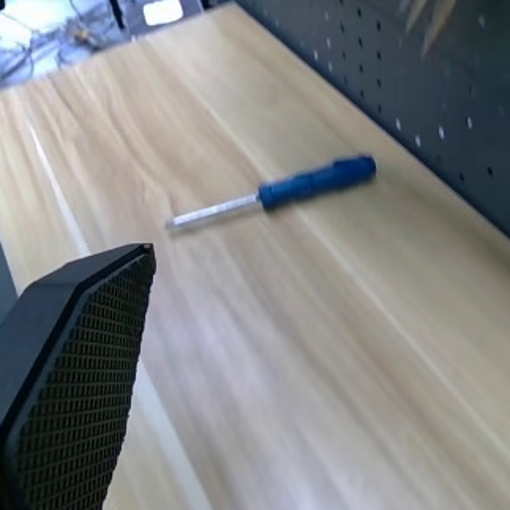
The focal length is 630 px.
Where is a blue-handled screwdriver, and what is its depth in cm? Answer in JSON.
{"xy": [348, 172], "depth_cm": 44.7}
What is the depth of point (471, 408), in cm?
33.2
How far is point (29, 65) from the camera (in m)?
1.879
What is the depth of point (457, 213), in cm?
42.8
